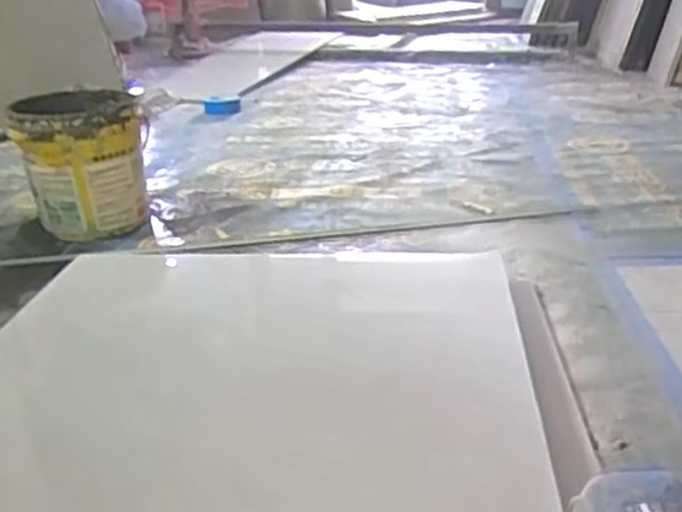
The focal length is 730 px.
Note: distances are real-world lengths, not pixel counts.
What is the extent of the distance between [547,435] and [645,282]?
0.519 metres

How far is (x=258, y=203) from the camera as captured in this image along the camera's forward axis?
61.36 inches

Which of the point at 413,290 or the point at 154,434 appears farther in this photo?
the point at 413,290

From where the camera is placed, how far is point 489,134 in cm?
202.6

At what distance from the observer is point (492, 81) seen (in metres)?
2.738

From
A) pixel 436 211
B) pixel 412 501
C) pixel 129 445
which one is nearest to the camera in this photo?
pixel 412 501

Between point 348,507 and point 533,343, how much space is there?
1.407ft

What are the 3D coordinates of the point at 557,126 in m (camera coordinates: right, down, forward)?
(0.629, -0.374, 2.108)

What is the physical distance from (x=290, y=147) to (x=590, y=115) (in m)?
0.951

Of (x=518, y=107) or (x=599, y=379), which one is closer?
(x=599, y=379)

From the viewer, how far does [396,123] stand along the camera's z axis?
218.7cm

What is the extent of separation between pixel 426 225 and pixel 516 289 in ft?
0.997

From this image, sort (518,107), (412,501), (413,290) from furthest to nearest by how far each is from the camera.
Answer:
(518,107)
(413,290)
(412,501)

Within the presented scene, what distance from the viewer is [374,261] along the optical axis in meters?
1.034

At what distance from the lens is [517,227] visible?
1381 millimetres

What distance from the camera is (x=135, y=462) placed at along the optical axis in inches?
28.86

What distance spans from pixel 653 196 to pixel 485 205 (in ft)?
1.195

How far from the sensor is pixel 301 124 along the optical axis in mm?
2206

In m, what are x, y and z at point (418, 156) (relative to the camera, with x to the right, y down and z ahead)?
(0.198, -0.254, 1.870)

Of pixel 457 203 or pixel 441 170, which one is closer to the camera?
pixel 457 203

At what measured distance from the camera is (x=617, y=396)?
0.871m

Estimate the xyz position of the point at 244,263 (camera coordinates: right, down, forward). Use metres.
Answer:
(-0.147, 0.013, 1.115)

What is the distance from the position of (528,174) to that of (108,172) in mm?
929
